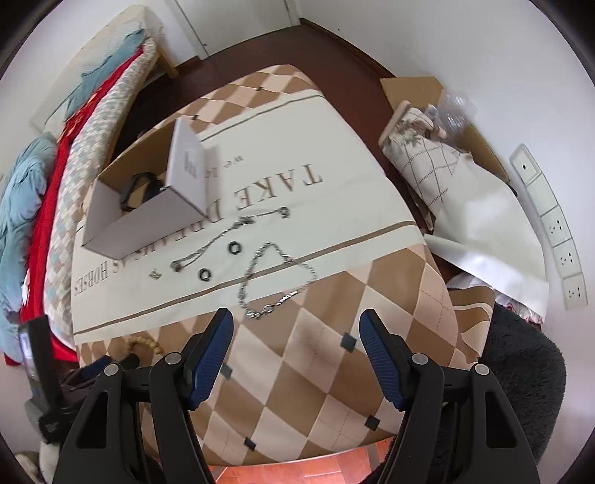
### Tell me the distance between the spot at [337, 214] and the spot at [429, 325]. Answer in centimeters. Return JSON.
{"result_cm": 13.6}

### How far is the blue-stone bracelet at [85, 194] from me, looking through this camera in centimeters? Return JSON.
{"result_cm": null}

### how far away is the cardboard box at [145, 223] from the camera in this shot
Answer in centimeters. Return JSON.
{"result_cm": 21.7}

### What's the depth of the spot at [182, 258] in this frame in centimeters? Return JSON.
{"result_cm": 24.2}

